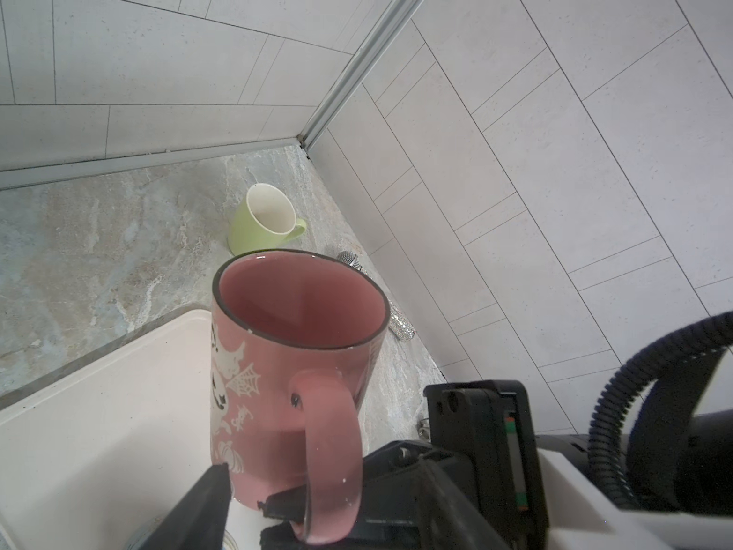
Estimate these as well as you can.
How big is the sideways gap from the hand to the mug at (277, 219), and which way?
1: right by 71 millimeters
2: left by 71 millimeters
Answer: 2: left by 71 millimeters
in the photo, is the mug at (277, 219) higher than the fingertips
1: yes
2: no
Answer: 1: yes
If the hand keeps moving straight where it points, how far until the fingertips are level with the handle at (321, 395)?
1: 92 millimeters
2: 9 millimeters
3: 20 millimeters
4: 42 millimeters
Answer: 3: 20 millimeters
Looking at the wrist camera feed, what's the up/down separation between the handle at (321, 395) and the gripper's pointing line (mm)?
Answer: up by 11 millimeters
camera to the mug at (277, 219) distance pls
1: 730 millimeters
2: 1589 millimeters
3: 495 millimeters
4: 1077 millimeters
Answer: 3: 495 millimeters
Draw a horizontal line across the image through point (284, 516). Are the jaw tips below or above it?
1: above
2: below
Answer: 1: above
